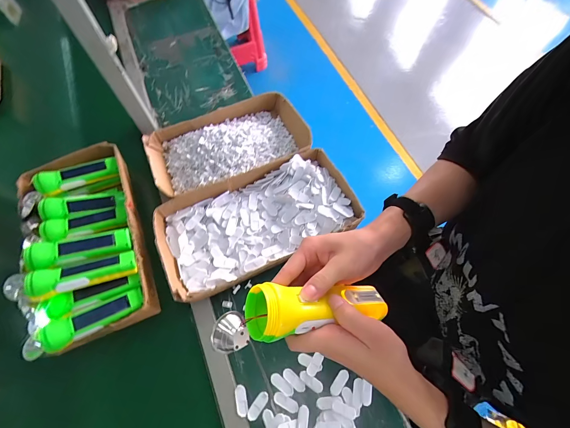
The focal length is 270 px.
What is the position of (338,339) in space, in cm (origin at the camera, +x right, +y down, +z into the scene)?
(5.1, 11.9, 25.9)

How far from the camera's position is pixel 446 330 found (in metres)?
0.384

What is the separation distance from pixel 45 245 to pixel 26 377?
353 millimetres

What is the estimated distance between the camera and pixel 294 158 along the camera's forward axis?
65.4 centimetres

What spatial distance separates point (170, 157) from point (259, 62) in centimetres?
162.3

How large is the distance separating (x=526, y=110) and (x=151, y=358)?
0.888m

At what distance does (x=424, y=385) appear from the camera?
10.02 inches

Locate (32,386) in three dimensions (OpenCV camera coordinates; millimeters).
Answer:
(-570, 388, 616)

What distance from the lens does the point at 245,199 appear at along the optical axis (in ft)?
2.140

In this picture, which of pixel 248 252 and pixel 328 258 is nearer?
pixel 328 258

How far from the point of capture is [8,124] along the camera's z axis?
2.578 feet

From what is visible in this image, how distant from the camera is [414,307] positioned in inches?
18.11

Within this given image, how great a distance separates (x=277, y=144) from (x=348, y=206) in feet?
0.847

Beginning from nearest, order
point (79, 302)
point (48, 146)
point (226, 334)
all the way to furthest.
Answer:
point (226, 334), point (79, 302), point (48, 146)

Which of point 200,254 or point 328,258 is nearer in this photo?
point 328,258

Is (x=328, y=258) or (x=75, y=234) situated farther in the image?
(x=75, y=234)

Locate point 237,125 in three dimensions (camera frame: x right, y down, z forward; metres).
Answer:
(-0.126, -0.234, 0.726)

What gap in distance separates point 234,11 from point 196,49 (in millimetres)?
788

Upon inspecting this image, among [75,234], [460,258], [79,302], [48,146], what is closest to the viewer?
[460,258]

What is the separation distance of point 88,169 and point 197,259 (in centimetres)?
33.2

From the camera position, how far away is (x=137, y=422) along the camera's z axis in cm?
68.3

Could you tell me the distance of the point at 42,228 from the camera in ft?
1.848

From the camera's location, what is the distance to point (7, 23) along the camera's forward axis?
1.076 m
